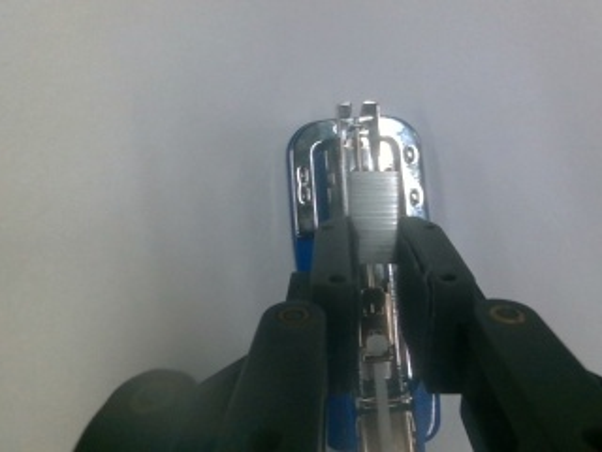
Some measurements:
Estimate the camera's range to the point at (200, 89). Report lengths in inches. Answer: 7.4 in
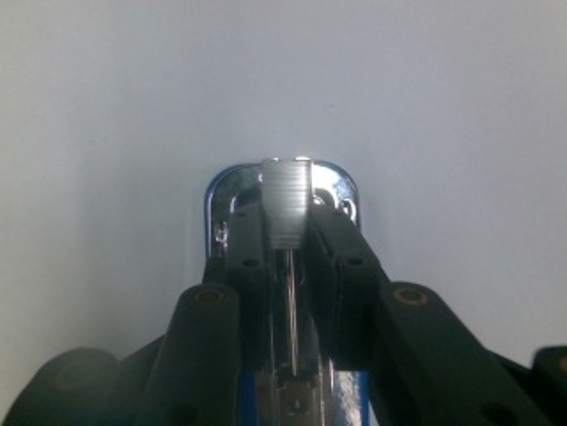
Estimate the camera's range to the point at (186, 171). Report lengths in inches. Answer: 5.8 in
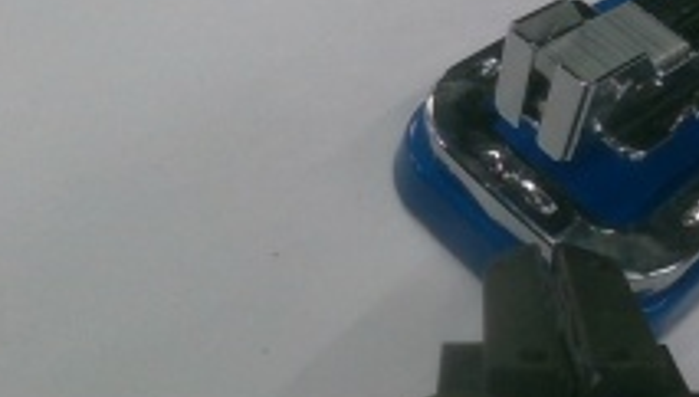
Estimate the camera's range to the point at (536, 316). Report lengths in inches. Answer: 3.0 in
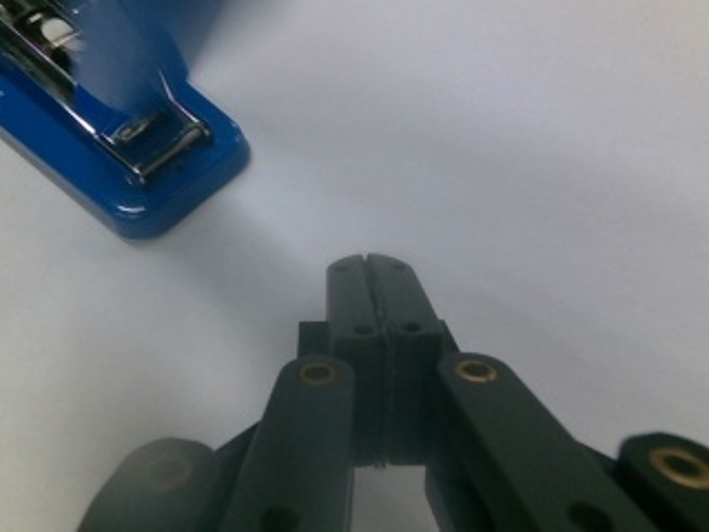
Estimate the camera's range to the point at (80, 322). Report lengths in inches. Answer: 4.9 in
